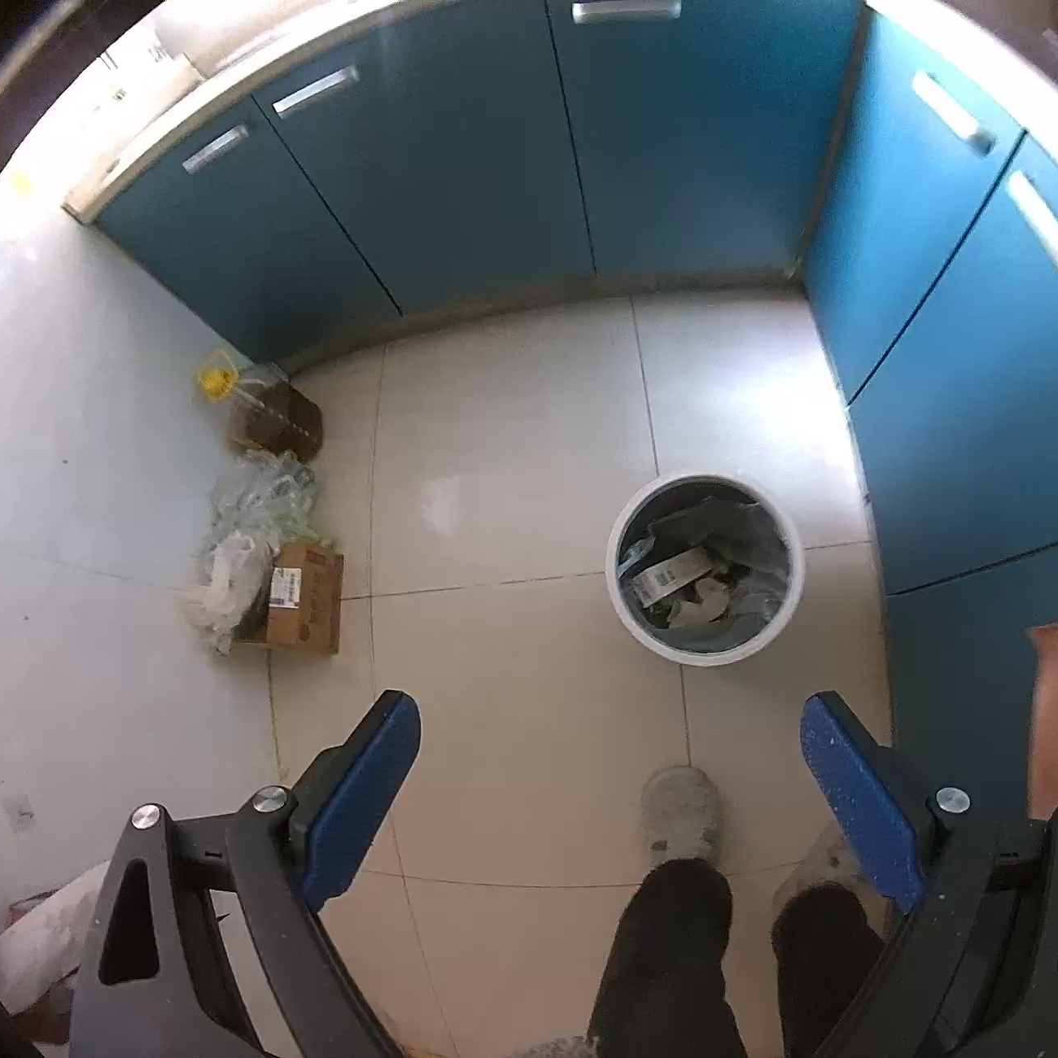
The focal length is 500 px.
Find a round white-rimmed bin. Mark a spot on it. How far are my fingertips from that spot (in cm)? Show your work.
Where the fingertips would meet: pixel (602, 680), depth ≈ 13.1 cm
Round white-rimmed bin: pixel (682, 490), depth ≈ 63.8 cm
Ahead = object depth - fingertip depth = 63.8 - 13.1 = 50.7 cm
Right of the fingertips ≈ 10.3 cm
Down from the fingertips ≈ -11.5 cm
Total distance = √(ahead² + right² + down²) = √(50.7² + 10.3² + (-11.5)²) = 53.0 cm
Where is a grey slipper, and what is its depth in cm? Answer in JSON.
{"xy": [677, 802], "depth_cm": 72.5}
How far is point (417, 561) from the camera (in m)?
0.905
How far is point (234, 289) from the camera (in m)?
0.663
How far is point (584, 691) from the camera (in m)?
0.830
